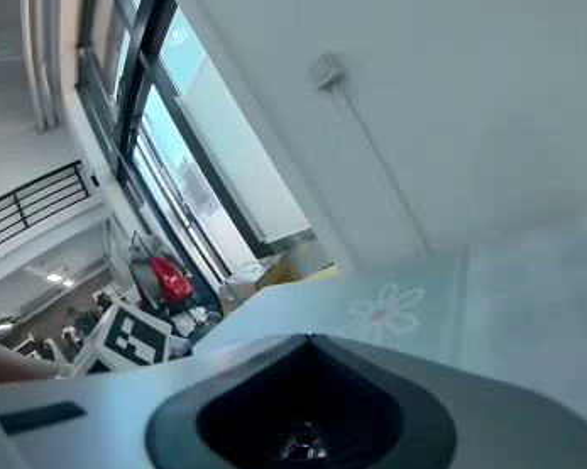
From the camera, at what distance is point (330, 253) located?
0.992 m

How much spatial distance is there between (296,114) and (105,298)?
4085mm

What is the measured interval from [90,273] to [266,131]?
429.9cm

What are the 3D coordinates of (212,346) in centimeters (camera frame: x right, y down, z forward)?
(-23.2, 31.7, 69.4)

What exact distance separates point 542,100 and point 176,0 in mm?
1330

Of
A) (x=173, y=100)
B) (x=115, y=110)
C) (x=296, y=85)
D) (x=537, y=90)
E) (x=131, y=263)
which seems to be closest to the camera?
(x=537, y=90)

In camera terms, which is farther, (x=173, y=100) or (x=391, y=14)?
(x=173, y=100)

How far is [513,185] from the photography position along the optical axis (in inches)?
19.17

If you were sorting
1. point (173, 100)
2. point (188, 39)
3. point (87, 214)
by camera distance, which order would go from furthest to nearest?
point (87, 214), point (173, 100), point (188, 39)

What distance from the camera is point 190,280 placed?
3.125 m

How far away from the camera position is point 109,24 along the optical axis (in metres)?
2.110

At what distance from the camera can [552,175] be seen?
41.4 cm

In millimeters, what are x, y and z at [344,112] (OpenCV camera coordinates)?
(144, -352, 680)

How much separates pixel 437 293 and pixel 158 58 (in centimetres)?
236.3

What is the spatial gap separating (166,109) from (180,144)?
1.098ft

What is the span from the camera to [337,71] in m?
0.615

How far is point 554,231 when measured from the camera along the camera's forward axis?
0.278 meters

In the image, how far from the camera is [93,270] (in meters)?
3.632

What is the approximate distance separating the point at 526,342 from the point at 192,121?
2.078 m

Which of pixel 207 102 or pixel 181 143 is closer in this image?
pixel 207 102

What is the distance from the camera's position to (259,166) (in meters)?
1.535

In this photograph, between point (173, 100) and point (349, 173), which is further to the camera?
point (173, 100)

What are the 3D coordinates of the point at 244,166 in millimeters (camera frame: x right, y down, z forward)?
(-326, -440, 1634)
